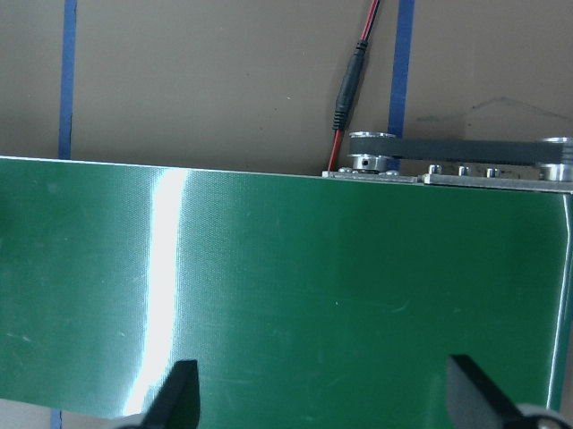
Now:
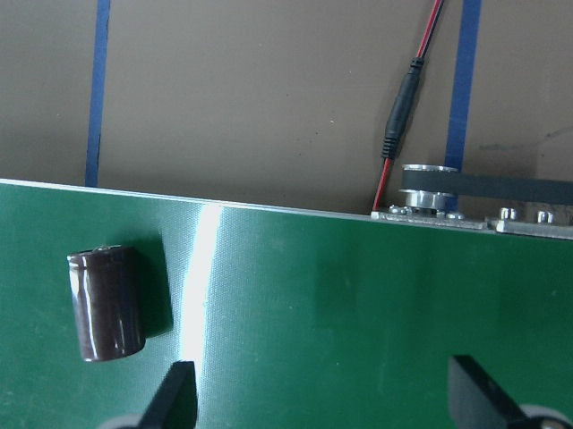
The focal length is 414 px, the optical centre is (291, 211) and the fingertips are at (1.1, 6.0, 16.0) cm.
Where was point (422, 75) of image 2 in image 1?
[366, 56]
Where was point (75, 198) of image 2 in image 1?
[43, 168]
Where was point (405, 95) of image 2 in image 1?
[351, 73]
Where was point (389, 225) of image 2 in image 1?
[336, 182]
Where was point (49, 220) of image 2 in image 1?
[21, 189]
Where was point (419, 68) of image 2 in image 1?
[363, 49]
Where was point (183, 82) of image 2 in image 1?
[150, 64]
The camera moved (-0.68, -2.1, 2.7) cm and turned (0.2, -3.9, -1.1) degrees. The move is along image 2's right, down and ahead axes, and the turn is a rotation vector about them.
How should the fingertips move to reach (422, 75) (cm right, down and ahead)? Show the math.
Match in image 1: (366, 56)
Lens distortion: small
Without the rotation = (366, 56) rotated by (-0.2, 3.9, 1.1) degrees = (398, 57)
Parallax in x = 398 - 422 = -24 px
Pixels from centre = 398 - 291 = 107 px
Depth = (focal length * move right - pixels from centre * move ahead) / parallax = (414 * (-0.68) - 107 * 2.7) / (-24) = (-281.52 - 288.9) / (-24) = -570.42 / (-24) = 23.8 cm
Right of the camera = (x - centre x) * depth / focal length = (422 - 291) * 23.8 / 414 = 7.5 cm
Down from the camera = (y - centre y) * depth / focal length = (75 - 211) * 23.8 / 414 = -7.8 cm
From the fingertips = (right, down, depth) - fingertips = (7.5, -7.8, 23.8) - (1.1, 6.0, 16.0) = (6.4, -13.8, 7.8) cm
Would the fingertips close on that exact spot? no
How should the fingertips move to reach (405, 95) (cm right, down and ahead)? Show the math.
Match in image 1: (351, 73)
Lens distortion: small
Without the rotation = (351, 73) rotated by (-0.2, 3.9, 1.1) degrees = (383, 74)
Parallax in x = 383 - 405 = -22 px
Pixels from centre = 383 - 291 = 92 px
Depth = (focal length * move right - pixels from centre * move ahead) / parallax = (414 * (-0.68) - 92 * 2.7) / (-22) = (-281.52 - 248.4) / (-22) = -529.92 / (-22) = 24.1 cm
Right of the camera = (x - centre x) * depth / focal length = (405 - 291) * 24.1 / 414 = 6.6 cm
Down from the camera = (y - centre y) * depth / focal length = (95 - 211) * 24.1 / 414 = -6.8 cm
From the fingertips = (right, down, depth) - fingertips = (6.6, -6.8, 24.1) - (1.1, 6.0, 16.0) = (5.5, -12.8, 8.1) cm
Would the fingertips close on that exact spot? no
